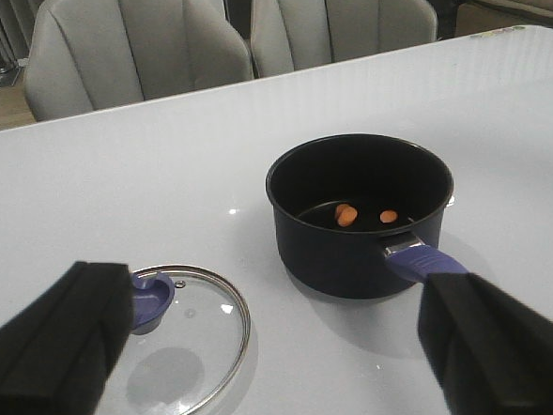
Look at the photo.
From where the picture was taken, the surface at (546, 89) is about 747 millimeters away.
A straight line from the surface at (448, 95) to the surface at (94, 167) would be 572 millimeters long.
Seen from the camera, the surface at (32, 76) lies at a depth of 923 millimeters.
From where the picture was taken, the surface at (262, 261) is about 474 millimeters away.
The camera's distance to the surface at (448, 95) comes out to 763 millimeters.
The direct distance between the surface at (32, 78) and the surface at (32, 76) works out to 4 millimeters.
